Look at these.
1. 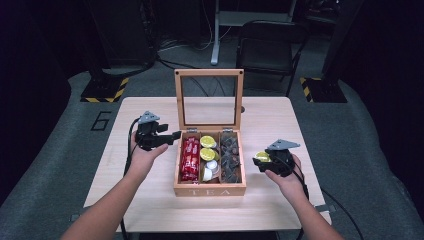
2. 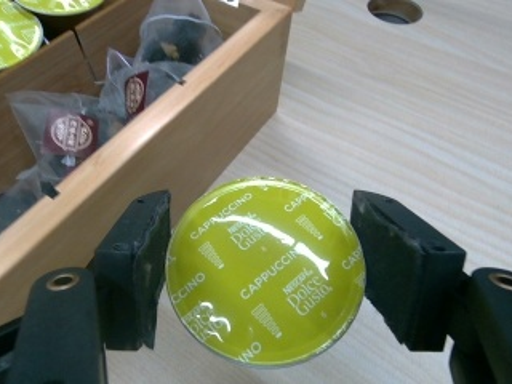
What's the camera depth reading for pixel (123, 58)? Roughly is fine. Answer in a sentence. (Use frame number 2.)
The depth of pixel (123, 58) is 18 cm.

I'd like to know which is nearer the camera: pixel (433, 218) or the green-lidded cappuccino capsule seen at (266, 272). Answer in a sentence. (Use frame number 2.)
When pixel (433, 218) and the green-lidded cappuccino capsule seen at (266, 272) are compared by distance to the camera, the closer is the green-lidded cappuccino capsule seen at (266, 272).

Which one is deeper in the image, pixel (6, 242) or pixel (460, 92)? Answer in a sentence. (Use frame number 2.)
From the camera's viewpoint, the farther of pixel (460, 92) and pixel (6, 242) is pixel (460, 92).

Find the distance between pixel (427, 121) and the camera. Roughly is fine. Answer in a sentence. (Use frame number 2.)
In camera coordinates, pixel (427, 121) has a depth of 25 cm.

